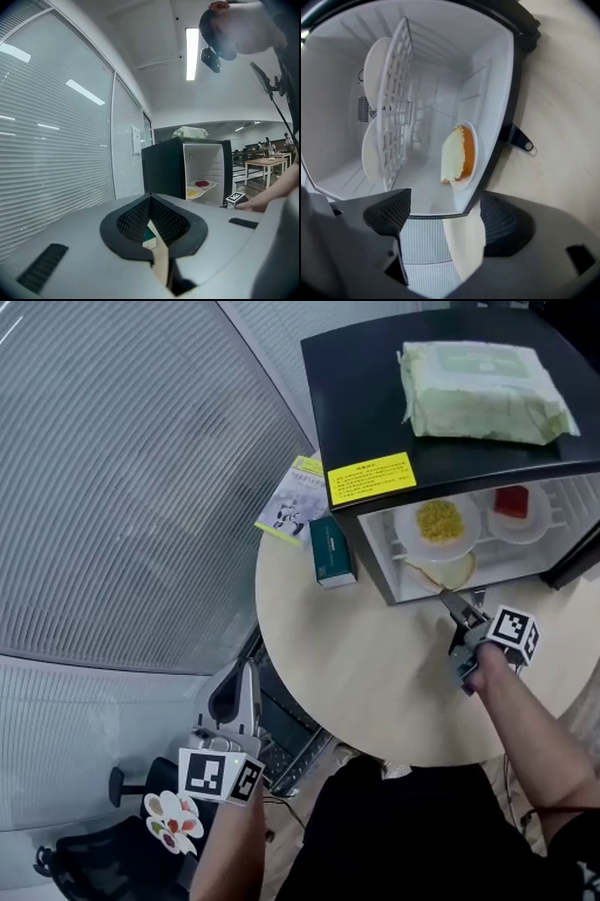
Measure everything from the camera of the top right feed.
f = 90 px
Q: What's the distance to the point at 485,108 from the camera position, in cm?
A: 14.0 centimetres
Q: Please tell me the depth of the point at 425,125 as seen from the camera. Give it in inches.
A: 11.5 inches
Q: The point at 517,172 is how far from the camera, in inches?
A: 5.1 inches
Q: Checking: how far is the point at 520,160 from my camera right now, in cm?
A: 12.7 centimetres
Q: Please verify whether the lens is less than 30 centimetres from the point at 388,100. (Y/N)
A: Y
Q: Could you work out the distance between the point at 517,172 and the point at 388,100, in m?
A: 0.253 metres
